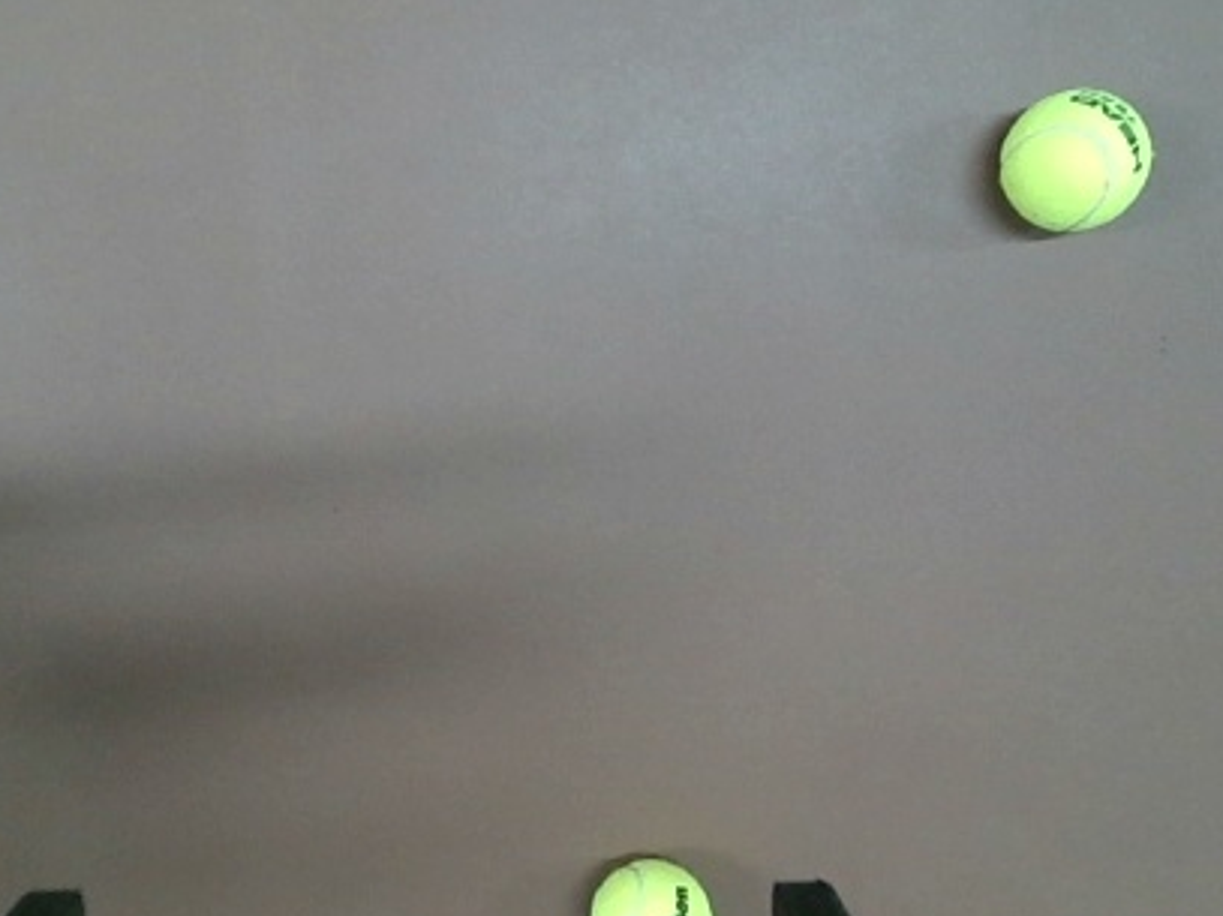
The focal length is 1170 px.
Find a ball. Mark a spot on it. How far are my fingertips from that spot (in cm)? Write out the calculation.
Where the fingertips would meet: pixel (432, 902), depth ≈ 16.4 cm
Ball: pixel (1080, 151), depth ≈ 53.6 cm
Forward = object depth − fingertip depth = 53.6 − 16.4 = 37.2 cm
Right of the fingertips ≈ 27.6 cm
Down from the fingertips ≈ -21.2 cm
Total distance = √(forward² + right² + down²) = √(37.2² + 27.6² + (-21.2)²) = 50.9 cm
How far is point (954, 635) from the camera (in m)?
0.640
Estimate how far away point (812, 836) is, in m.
0.666
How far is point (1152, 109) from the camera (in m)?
0.585
